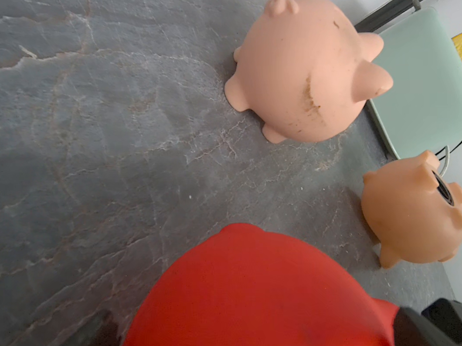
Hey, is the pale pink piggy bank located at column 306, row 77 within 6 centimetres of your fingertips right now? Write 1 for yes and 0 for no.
0

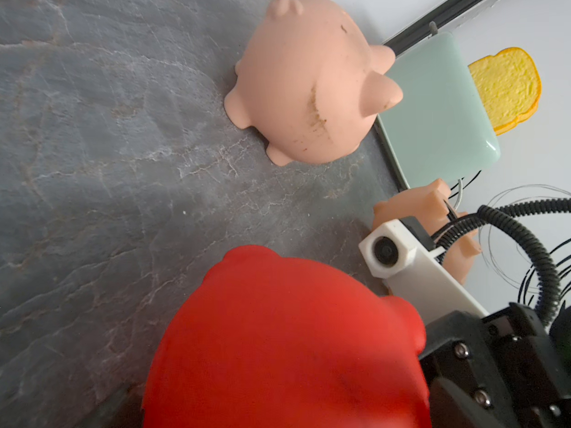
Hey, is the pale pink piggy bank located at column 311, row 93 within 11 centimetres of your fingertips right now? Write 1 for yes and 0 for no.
0

